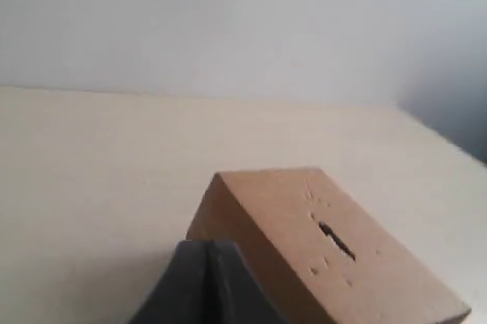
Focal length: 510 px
**depth of the box near (362, 274)
Options: 905 mm | 253 mm | 387 mm | 591 mm**
387 mm

**Looking at the image, how far left or right of the fingertips is the box near (362, 274)?
Options: left: 117 mm | right: 117 mm**
right: 117 mm

